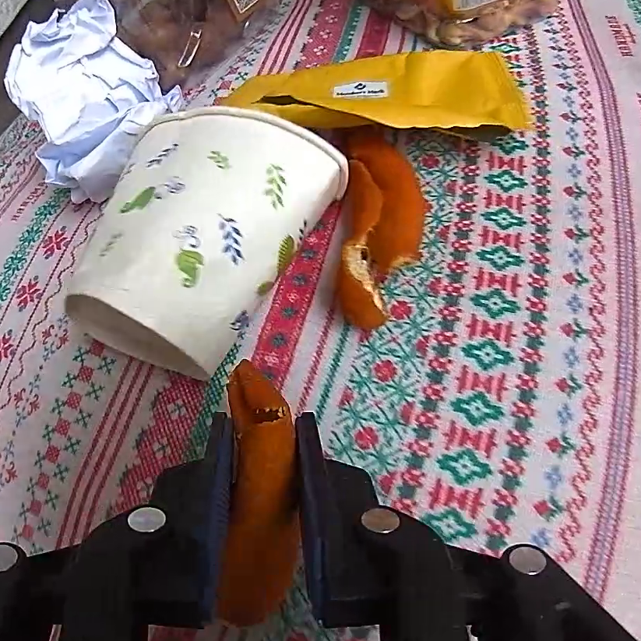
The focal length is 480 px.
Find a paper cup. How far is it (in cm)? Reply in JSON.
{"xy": [220, 194], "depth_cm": 13.5}
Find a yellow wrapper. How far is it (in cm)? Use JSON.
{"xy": [420, 88], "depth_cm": 17.3}
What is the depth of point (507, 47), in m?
0.192
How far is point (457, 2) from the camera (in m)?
0.175
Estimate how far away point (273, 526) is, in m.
0.098
